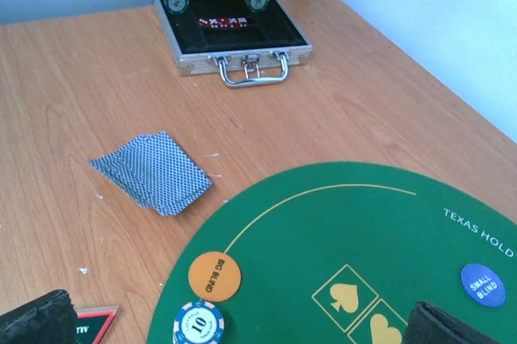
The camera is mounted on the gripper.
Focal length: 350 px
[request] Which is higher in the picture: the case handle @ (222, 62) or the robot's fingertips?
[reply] the case handle @ (222, 62)
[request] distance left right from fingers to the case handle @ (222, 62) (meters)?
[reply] 0.030 m to the left
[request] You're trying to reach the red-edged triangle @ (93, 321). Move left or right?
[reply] left
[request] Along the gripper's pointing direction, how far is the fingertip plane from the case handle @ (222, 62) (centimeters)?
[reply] 43.8 cm
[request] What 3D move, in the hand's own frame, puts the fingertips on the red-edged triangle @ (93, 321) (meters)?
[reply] 0.125 m to the left, 0.155 m down, 0.132 m forward
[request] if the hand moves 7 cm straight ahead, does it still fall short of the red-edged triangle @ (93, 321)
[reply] yes
